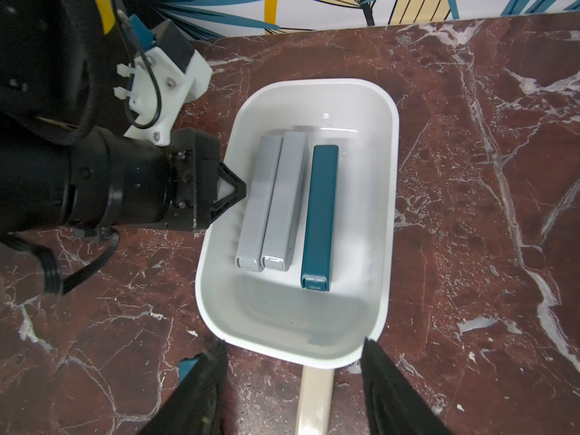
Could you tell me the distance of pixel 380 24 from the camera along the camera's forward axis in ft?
1.164

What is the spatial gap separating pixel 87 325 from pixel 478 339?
0.436 meters

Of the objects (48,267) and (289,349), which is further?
(289,349)

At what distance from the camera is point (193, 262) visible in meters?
0.303

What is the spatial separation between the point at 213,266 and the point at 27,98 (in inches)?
6.56

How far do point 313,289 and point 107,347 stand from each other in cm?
26.3

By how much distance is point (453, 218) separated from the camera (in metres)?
0.250

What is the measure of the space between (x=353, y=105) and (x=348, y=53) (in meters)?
0.115

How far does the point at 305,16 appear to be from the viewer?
0.365 metres

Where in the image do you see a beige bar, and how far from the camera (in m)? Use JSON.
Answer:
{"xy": [314, 399], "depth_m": 0.205}

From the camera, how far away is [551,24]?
281 millimetres

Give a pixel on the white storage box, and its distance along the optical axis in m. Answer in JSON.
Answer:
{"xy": [390, 187], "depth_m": 0.204}

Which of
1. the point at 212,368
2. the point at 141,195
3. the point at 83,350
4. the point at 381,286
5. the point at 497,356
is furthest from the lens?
the point at 83,350

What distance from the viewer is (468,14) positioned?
1.054ft

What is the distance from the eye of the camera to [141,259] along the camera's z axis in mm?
321

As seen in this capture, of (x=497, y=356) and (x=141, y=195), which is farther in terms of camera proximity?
(x=497, y=356)

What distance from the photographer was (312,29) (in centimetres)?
37.9

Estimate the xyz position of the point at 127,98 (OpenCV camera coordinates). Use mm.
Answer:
(-114, -78, 172)

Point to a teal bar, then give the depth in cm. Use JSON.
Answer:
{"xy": [320, 214], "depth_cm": 24.4}

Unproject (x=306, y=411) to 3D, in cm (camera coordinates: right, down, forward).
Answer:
(1.4, 15.1, 20.5)
